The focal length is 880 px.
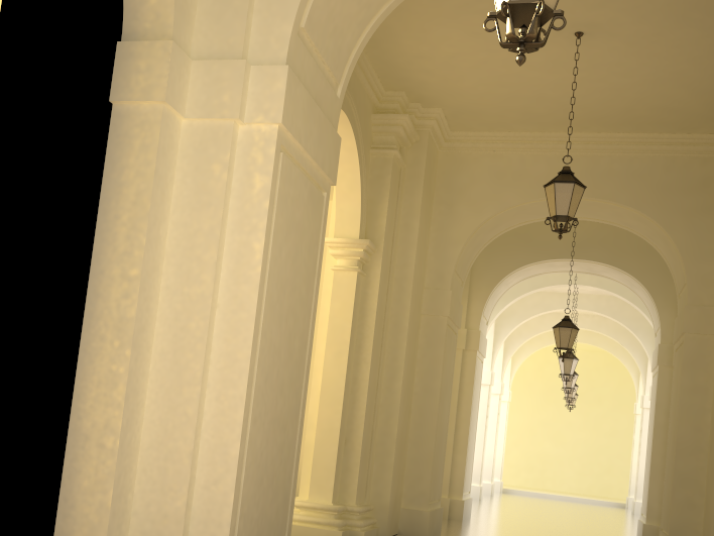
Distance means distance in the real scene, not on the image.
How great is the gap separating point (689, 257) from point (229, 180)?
31.2ft

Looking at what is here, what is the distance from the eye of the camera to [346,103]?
1178cm

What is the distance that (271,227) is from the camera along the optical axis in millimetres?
6390

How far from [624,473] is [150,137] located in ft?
118

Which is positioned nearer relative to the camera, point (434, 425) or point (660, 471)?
point (434, 425)

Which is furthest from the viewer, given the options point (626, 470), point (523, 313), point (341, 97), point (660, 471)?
point (626, 470)

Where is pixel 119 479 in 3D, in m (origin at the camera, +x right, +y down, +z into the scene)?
(-1.59, 1.42, 5.75)

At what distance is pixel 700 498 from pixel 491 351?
14655 mm

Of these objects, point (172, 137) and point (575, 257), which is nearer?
point (172, 137)

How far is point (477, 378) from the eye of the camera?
1911cm

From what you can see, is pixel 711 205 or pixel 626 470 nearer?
pixel 711 205

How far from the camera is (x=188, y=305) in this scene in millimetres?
6148

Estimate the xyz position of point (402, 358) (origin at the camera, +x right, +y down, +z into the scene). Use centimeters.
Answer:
(70, 139, 1344)

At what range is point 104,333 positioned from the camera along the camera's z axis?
19.4 ft

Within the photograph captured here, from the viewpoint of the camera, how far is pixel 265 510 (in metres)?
6.51

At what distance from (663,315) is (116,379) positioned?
14403 mm

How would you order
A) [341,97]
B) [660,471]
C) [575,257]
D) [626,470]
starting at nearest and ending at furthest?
[341,97]
[660,471]
[575,257]
[626,470]

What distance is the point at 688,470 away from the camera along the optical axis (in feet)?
42.9

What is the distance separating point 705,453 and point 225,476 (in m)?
9.46

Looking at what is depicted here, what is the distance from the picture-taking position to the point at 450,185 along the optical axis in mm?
14892

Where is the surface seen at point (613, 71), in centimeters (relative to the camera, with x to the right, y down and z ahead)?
(336, -255, 1210)

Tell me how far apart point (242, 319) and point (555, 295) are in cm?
2253

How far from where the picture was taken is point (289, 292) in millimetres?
6798
